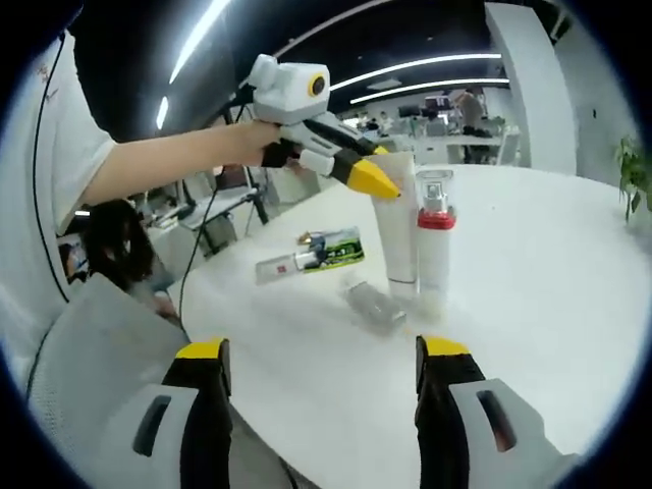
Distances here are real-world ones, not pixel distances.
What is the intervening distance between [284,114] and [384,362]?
27.4cm

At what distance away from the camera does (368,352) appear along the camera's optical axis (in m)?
0.219

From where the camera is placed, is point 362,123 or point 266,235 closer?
point 266,235

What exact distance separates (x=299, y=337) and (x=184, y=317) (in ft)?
0.927

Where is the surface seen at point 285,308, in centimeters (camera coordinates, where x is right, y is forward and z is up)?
(-5.9, 32.9, -10.0)

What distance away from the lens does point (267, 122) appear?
20.3 cm

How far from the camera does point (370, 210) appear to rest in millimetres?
608

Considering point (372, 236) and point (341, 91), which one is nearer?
point (372, 236)

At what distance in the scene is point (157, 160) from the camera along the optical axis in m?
0.190

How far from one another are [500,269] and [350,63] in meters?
4.880

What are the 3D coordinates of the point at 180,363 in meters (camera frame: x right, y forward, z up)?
(-0.065, 0.073, -0.054)

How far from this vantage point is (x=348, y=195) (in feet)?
2.690

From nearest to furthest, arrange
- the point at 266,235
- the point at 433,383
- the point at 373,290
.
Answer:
the point at 433,383
the point at 373,290
the point at 266,235

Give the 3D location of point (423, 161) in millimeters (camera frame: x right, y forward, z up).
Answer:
(1107, 2072, 927)

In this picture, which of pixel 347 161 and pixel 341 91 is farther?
pixel 341 91

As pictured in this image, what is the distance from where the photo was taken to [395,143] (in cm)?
174.7

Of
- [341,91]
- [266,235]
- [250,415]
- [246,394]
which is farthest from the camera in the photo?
[341,91]

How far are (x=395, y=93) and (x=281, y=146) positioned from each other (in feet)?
19.894

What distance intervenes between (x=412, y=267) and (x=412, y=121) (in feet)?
18.464

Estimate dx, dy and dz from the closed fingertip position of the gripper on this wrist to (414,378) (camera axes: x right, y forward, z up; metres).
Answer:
(0.080, 0.044, -0.077)

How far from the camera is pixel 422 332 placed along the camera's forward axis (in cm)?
21.8

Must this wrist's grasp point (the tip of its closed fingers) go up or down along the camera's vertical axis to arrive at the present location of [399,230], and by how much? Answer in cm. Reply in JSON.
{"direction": "up", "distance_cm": 7.1}

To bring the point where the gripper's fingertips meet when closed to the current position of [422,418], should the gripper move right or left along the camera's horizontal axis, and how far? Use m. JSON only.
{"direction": "right", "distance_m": 0.027}

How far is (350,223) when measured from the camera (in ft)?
1.824

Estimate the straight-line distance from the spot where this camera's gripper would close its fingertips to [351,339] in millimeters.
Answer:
131

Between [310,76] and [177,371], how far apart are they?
0.244 m

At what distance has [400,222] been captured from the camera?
8.30 inches
